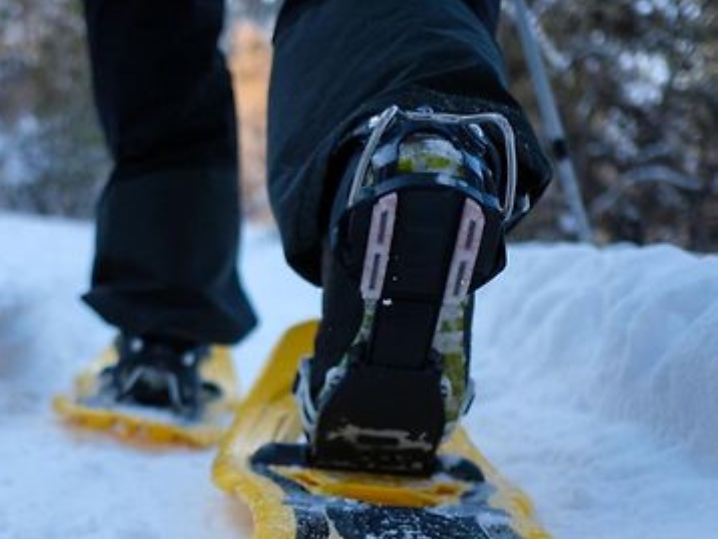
the black boot at <406, 287> width (real) ... 9.0 cm
